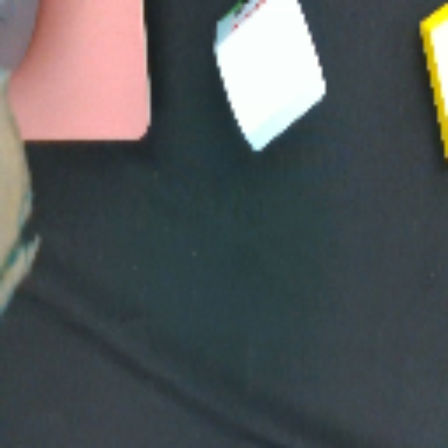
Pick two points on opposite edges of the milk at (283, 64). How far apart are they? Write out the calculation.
True size ~ 5.4 cm
Edge pixels: (226, 84), (316, 54)
Size in pixels = sqrt((316 - 226)**2 + (84 - 54)**2) = 95 px
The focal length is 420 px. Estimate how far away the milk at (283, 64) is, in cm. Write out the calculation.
Distance from the camera = focal length * true size / size in pixels = 420 * 5.4 / 95 = 23.9 cm
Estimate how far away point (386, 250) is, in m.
0.358
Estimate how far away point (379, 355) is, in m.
0.391
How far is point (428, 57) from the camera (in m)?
0.309
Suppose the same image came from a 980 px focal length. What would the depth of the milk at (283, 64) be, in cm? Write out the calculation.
Distance from the camera = focal length * true size / size in pixels = 980 * 5.4 / 95 = 55.7 cm
